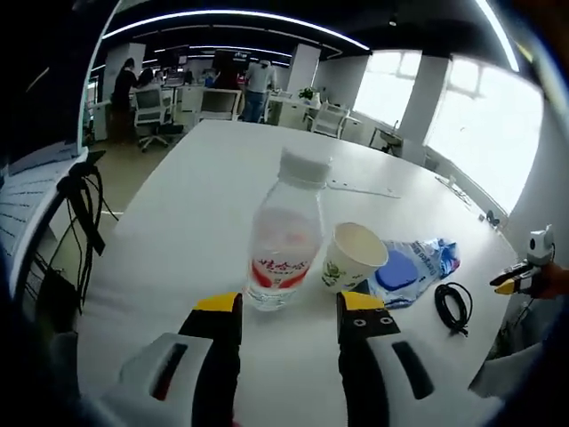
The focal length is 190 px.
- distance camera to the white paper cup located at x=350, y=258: 0.181 m
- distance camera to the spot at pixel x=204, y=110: 1.674 m
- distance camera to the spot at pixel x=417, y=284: 0.264 m
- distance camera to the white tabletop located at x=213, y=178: 0.388 m
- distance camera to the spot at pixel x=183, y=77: 2.199 m
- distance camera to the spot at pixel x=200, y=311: 0.079 m
